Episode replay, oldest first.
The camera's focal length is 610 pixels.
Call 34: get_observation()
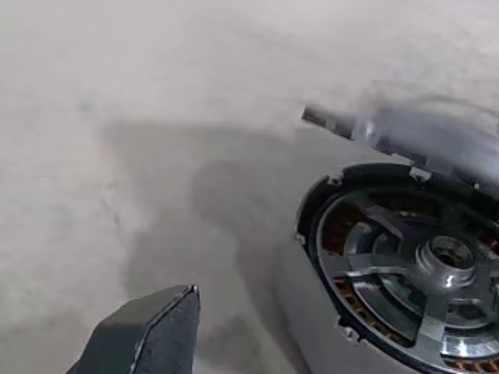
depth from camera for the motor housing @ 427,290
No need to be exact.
14 centimetres.
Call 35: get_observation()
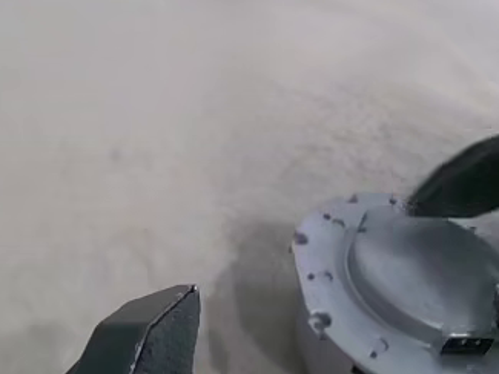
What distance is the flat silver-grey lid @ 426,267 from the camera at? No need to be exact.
16 centimetres.
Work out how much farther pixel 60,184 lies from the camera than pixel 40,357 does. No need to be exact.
7 centimetres.
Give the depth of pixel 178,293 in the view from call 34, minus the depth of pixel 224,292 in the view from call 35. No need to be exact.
-10 centimetres.
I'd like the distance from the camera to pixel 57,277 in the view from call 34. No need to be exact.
17 centimetres.
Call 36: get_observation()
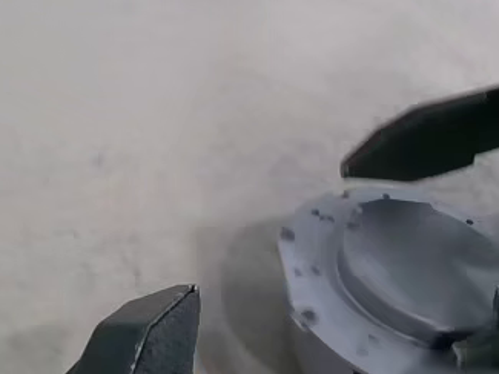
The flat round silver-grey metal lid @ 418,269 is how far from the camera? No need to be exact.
16 centimetres.
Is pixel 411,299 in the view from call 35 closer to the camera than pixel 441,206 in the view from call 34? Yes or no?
Yes.
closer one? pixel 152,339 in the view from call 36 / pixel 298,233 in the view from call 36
Pixel 152,339 in the view from call 36.
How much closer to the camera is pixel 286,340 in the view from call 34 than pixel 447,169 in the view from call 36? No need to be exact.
4 centimetres.
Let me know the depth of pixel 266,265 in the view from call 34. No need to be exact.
19 centimetres.
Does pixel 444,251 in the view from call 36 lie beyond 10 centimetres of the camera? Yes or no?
Yes.
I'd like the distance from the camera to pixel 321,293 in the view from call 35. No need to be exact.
15 centimetres.
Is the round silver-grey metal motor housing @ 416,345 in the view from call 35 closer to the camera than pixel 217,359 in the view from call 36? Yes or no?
Yes.
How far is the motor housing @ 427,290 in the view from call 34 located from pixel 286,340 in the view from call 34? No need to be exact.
4 centimetres.
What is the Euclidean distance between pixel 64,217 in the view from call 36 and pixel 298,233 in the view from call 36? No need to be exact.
8 centimetres.
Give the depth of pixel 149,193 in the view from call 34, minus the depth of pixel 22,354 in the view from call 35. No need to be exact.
5 centimetres.
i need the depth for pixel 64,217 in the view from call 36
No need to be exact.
20 centimetres.
